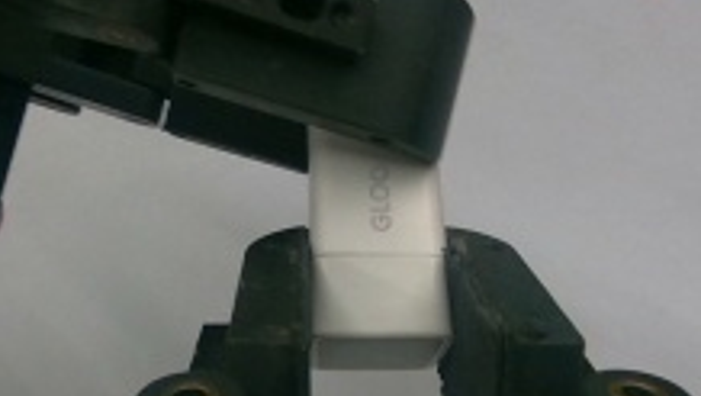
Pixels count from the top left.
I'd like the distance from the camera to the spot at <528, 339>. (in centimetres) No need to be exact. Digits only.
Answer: 7
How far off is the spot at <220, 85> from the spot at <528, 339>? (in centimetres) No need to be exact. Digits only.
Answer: 5
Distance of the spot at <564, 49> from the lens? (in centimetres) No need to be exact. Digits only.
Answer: 35
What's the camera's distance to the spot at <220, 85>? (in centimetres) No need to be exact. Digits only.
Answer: 9
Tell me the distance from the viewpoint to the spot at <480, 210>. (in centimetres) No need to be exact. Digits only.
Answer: 26
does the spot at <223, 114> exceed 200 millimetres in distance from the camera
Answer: No
